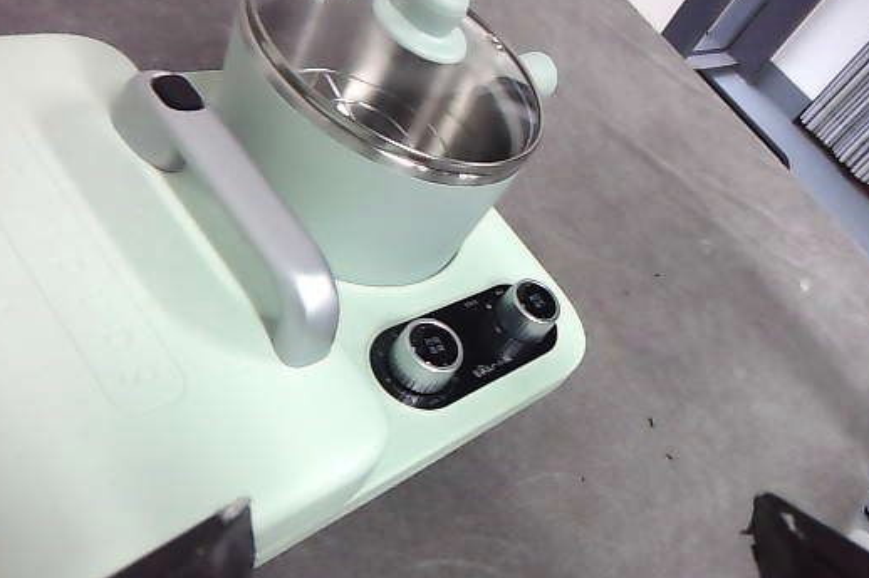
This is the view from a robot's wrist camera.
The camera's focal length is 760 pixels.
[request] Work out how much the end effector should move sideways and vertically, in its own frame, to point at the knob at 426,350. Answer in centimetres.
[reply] Move 3.9 centimetres left and 6.4 centimetres down.
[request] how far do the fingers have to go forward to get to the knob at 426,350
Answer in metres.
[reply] Around 0.241 metres to go.
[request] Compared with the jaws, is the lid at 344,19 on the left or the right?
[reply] Left!
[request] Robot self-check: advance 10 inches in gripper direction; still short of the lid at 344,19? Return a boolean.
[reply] true
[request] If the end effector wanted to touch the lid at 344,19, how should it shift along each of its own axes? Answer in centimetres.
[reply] Move 9.0 centimetres left, 8.9 centimetres up and 35.9 centimetres forward.
